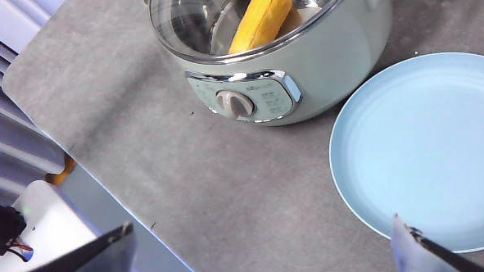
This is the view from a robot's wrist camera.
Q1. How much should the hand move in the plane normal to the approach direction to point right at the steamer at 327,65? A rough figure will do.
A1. 6cm to the right, 3cm up.

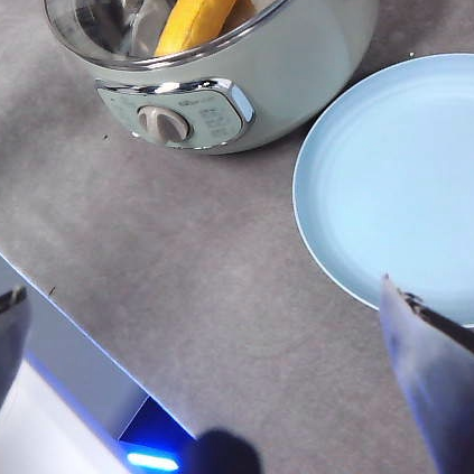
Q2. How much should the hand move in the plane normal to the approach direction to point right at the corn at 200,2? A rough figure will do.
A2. 1cm to the left, 8cm up.

